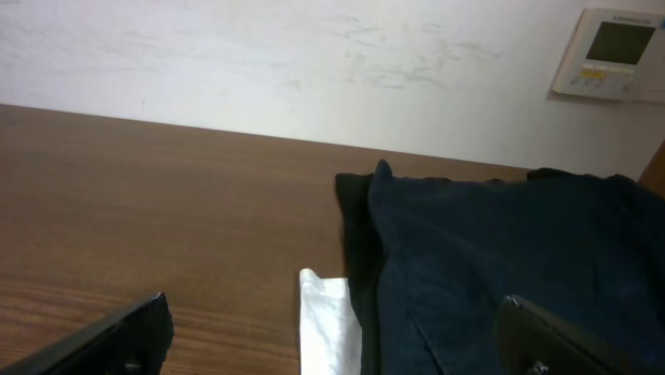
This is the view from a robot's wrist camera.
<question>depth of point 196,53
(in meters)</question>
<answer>0.565 m from the camera.</answer>
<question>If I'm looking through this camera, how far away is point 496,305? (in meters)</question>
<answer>That's 0.291 m.</answer>
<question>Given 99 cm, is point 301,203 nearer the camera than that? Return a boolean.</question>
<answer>true</answer>
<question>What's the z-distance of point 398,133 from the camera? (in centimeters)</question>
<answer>About 61.8 cm from the camera.</answer>
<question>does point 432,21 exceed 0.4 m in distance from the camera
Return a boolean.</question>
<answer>true</answer>
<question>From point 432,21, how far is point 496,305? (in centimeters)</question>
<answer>Roughly 42.6 cm in a straight line.</answer>
